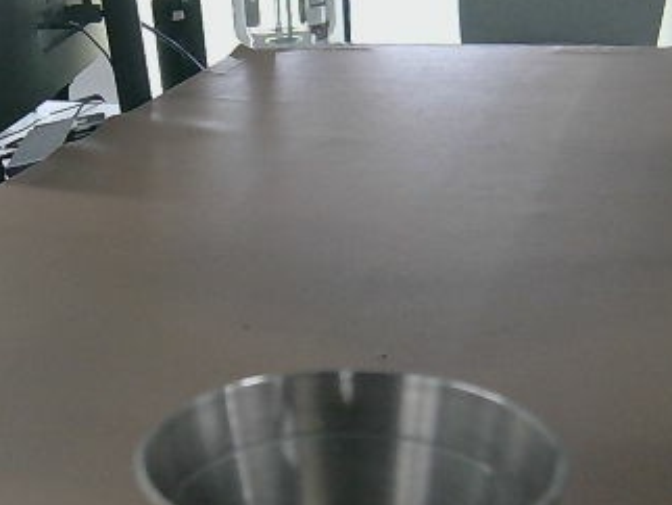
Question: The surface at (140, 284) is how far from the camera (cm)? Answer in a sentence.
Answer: Seen from the camera, the surface at (140, 284) lies at a depth of 68.2 cm.

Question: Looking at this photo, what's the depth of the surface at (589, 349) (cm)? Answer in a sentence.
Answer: The depth of the surface at (589, 349) is 57.6 cm.

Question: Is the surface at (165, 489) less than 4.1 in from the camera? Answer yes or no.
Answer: No

